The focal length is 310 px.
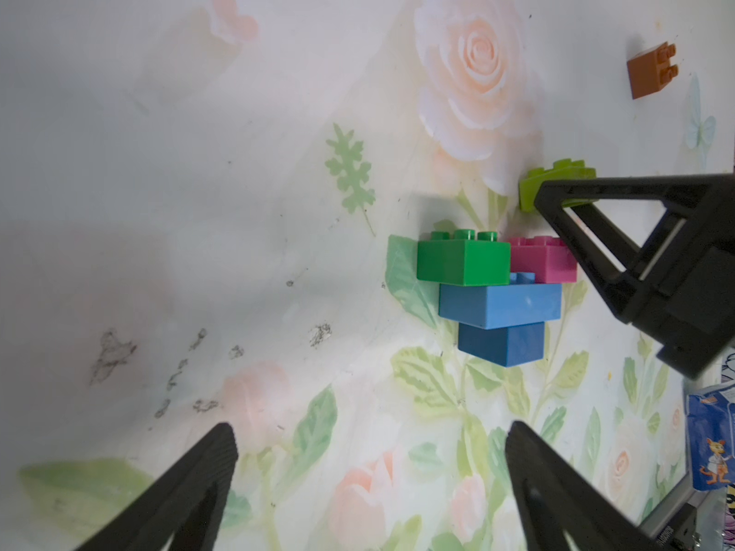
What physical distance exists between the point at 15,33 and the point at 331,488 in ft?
0.606

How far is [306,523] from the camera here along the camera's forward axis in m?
0.139

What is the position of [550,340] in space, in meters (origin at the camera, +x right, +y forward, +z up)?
(0.136, 0.229, -0.045)

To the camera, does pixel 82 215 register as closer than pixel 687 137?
Yes

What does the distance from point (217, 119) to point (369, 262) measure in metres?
0.081

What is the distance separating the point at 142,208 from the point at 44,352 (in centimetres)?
4.8

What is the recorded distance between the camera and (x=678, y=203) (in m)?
0.131

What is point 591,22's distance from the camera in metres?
0.235

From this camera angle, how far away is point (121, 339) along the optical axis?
102mm

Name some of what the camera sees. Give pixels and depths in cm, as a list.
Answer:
- light blue brick [500, 302]: 14.8 cm
- dark blue brick [500, 344]: 16.0 cm
- pink brick [544, 261]: 16.7 cm
- green brick [462, 261]: 13.6 cm

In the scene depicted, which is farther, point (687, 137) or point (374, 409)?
point (687, 137)

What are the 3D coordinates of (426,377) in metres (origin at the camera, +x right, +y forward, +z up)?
(0.033, 0.170, -0.052)

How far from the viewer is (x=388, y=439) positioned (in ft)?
0.522

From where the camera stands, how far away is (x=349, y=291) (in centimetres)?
14.3

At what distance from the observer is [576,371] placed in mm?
251

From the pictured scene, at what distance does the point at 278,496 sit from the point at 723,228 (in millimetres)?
207

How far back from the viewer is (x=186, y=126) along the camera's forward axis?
0.352 feet

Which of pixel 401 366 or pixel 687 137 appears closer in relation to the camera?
pixel 401 366
